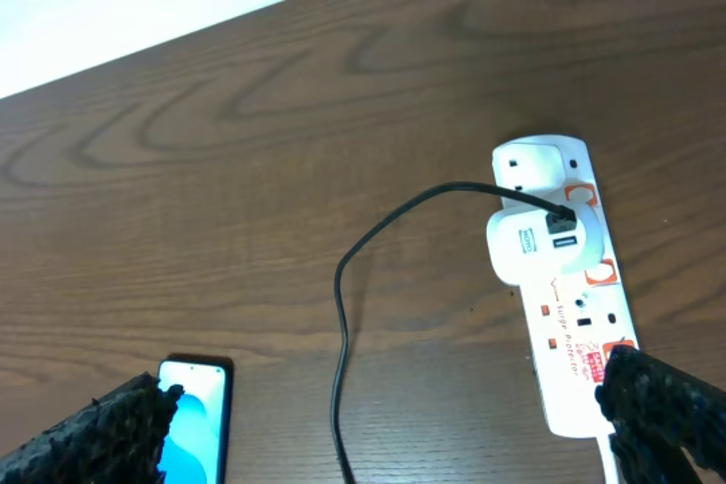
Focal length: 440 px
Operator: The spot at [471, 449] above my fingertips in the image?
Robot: no
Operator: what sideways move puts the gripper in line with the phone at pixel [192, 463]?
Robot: left: 0.150 metres
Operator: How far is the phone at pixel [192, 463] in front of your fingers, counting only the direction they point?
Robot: approx. 0.185 metres
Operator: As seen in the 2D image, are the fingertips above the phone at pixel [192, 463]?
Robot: yes
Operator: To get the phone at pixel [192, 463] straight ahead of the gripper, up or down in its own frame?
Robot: down
